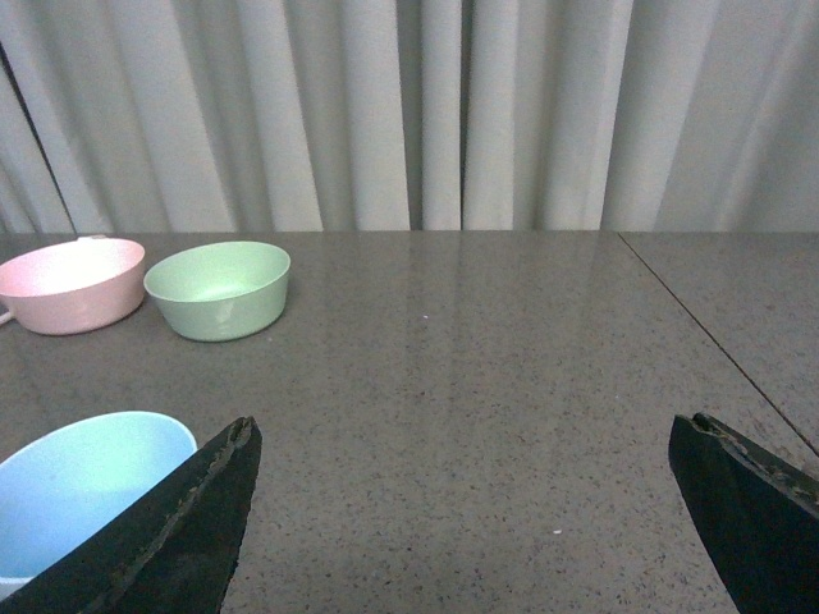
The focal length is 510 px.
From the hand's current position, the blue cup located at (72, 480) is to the left.
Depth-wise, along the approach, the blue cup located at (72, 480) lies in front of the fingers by 7.4 centimeters.
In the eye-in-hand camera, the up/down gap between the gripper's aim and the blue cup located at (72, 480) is 9.9 centimeters down.
